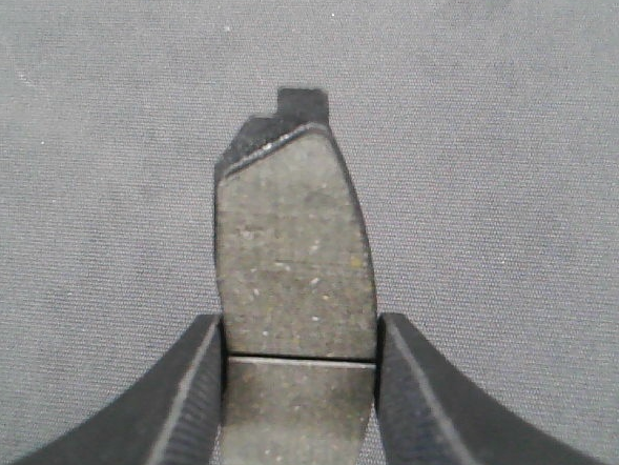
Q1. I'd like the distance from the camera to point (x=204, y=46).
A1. 0.349 m.

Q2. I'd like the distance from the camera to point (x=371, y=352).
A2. 0.117 m.

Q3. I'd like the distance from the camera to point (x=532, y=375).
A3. 0.276 m.

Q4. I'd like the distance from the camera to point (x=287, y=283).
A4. 0.110 m.

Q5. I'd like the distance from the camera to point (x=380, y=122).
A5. 0.323 m.

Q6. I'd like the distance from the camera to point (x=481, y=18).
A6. 0.338 m.

